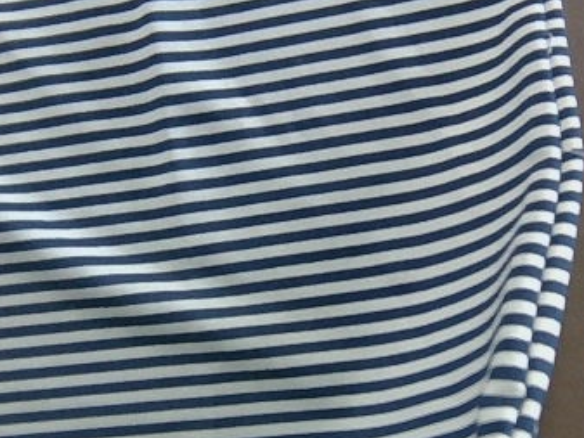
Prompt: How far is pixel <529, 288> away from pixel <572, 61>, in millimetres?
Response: 65 millimetres

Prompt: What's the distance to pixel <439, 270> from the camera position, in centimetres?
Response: 21.6 centimetres

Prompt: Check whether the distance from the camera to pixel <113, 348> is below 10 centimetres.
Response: No

